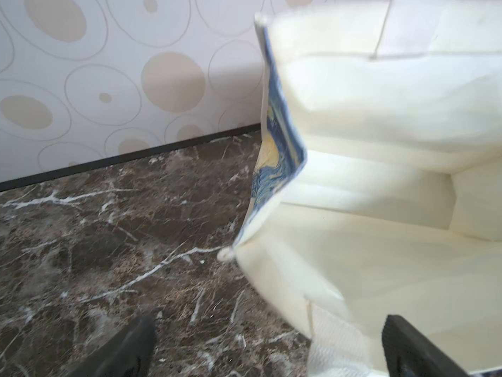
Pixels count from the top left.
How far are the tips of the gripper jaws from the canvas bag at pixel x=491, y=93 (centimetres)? 23.8 centimetres.
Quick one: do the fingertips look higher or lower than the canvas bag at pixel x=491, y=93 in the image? Lower.
